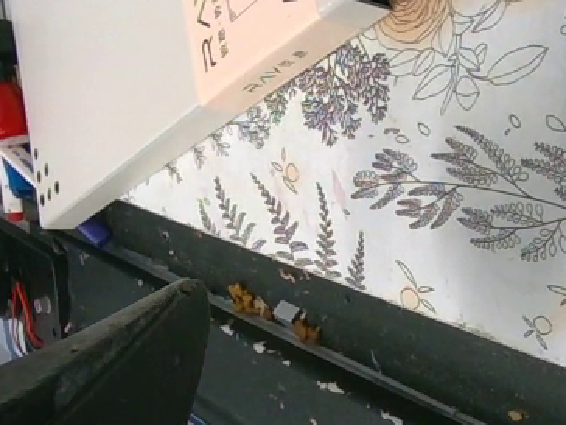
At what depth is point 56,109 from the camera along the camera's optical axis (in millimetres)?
412

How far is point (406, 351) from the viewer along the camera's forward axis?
256 mm

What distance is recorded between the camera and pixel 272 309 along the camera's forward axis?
12.82 inches

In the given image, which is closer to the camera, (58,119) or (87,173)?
(87,173)

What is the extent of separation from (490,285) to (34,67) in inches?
13.27

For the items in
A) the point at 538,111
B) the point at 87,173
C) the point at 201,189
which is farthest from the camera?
the point at 87,173

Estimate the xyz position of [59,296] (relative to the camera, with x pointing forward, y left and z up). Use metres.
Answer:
(0.479, 0.145, -0.056)

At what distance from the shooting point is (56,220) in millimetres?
430

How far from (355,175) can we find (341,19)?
0.055 metres

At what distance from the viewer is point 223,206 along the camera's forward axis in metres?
0.314

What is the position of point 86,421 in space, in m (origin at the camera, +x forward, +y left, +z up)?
(0.099, 0.027, -0.029)

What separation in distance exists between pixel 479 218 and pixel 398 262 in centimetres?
4.0

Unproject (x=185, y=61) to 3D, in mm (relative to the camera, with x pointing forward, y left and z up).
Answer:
(284, 38, 61)

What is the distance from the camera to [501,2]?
0.593ft

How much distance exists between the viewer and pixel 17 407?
8.6cm

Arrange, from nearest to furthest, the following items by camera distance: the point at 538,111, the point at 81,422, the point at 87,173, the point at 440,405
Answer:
the point at 81,422 → the point at 538,111 → the point at 440,405 → the point at 87,173

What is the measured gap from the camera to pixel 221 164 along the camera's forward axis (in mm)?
309

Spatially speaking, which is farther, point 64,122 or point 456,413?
point 64,122

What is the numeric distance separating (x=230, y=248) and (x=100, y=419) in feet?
0.796

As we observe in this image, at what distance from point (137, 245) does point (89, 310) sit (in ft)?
0.194

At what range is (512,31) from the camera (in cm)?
17.9

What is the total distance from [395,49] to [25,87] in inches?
12.20

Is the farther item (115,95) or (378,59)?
(115,95)
